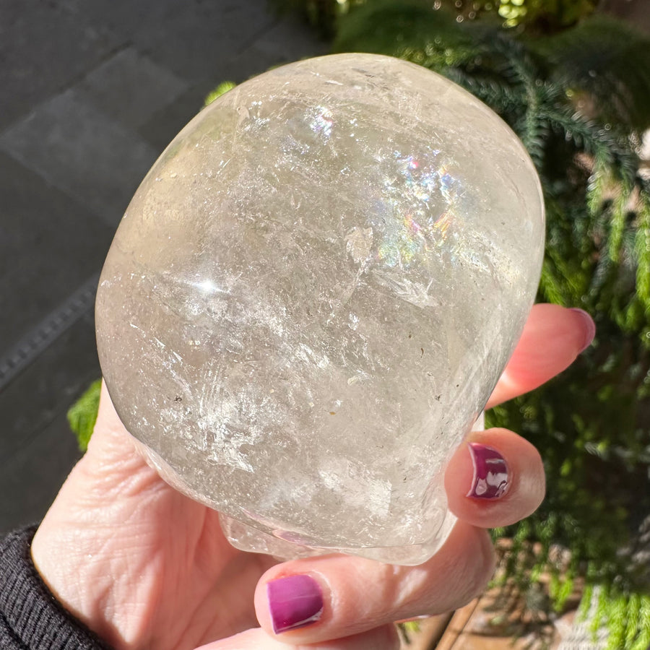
**Question:** Is the clear quartz crystal skull @ [323, 303] small enough across to fit a 0.12 m opening? Yes or no?
**Answer:** Yes

**Question:** How far does the clear quartz crystal skull @ [323, 303] lie from the point of view of this shot (m)? Leave out the unit.
**Answer:** 0.184

